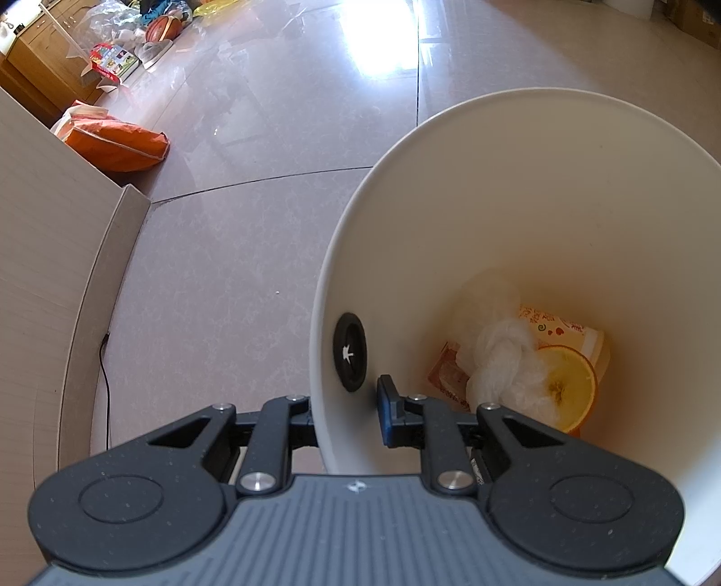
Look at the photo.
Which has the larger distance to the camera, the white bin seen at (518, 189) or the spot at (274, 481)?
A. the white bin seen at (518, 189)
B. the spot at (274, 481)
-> A
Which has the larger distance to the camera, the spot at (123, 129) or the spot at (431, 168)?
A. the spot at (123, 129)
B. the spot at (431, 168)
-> A
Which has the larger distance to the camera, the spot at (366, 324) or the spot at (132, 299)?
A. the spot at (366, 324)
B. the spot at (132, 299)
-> B
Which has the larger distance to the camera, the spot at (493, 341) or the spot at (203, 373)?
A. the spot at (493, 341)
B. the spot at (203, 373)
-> B
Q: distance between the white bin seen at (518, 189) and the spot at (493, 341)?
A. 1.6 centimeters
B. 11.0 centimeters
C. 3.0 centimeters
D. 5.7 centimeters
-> B
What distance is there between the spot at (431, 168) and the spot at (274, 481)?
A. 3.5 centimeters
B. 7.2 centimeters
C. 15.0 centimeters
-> C
